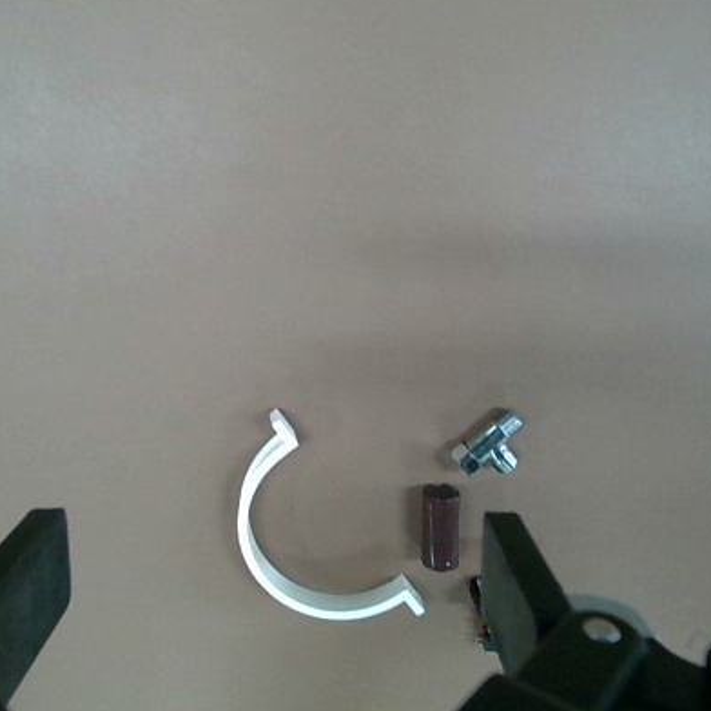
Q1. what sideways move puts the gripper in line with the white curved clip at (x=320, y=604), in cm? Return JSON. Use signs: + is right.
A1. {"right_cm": 1.0}

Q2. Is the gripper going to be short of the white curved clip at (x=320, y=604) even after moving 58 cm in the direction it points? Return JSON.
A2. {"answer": false}

